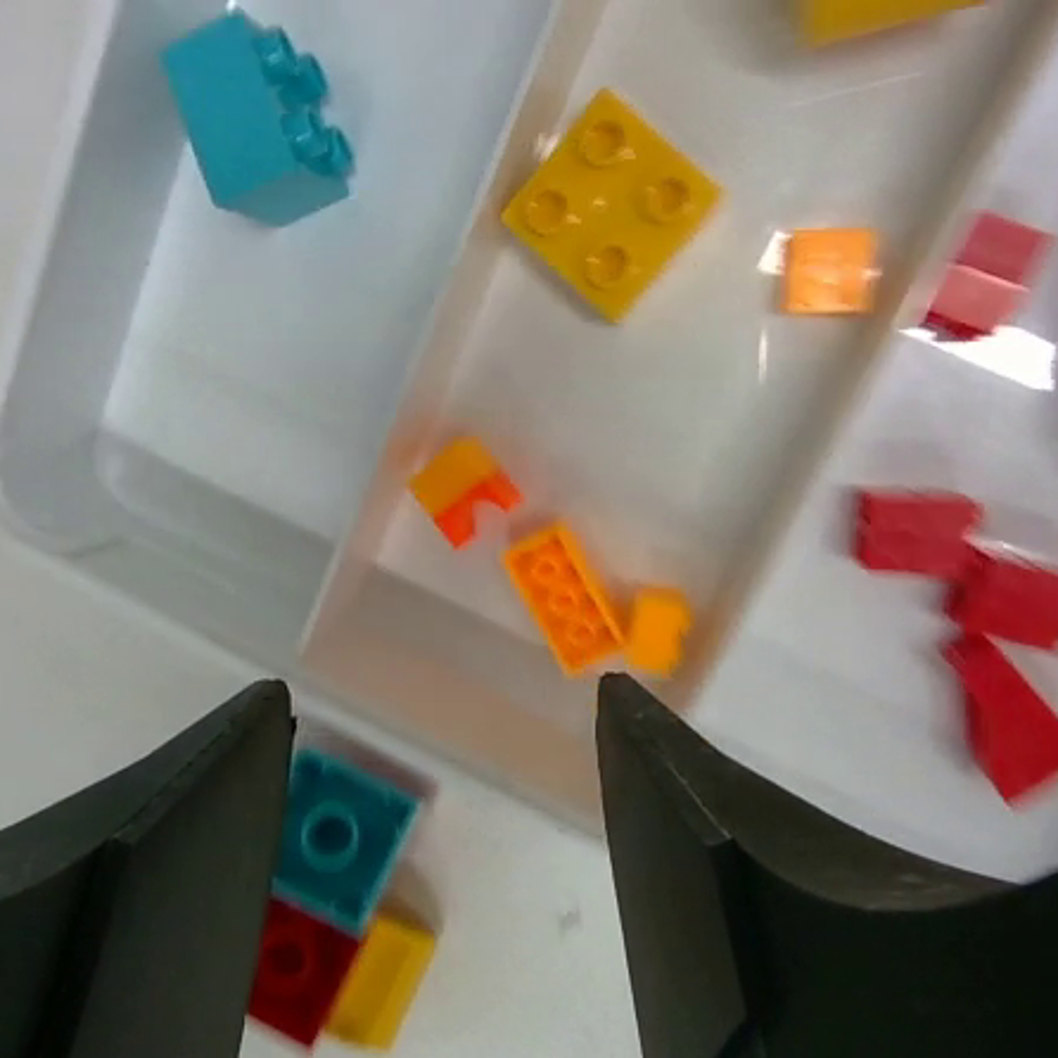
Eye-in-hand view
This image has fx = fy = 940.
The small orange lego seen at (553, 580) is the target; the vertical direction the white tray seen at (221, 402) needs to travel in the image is down.
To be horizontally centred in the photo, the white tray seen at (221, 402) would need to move right.
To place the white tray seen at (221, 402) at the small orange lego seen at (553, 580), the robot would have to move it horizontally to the right in the image.
